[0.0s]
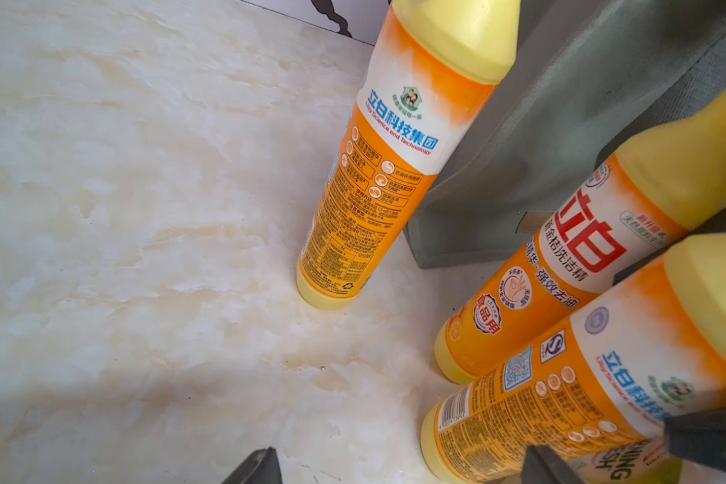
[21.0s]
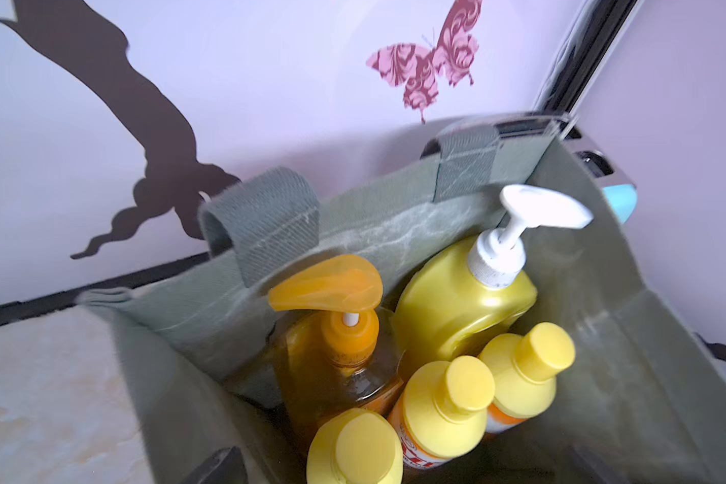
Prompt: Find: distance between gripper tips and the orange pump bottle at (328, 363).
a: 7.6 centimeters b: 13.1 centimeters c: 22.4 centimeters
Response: b

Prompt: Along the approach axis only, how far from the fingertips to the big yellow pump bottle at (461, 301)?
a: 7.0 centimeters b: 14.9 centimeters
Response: b

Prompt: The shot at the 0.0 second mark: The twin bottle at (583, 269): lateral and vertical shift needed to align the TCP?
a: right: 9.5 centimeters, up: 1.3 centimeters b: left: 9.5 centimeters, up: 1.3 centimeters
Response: a

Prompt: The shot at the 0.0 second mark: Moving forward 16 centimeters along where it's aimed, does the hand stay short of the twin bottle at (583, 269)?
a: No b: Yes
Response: a

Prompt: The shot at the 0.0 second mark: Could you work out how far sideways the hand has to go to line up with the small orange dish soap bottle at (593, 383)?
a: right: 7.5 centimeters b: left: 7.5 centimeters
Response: a

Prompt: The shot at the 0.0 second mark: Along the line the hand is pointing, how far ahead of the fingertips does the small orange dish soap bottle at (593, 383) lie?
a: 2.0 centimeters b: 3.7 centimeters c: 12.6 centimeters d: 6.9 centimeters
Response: b

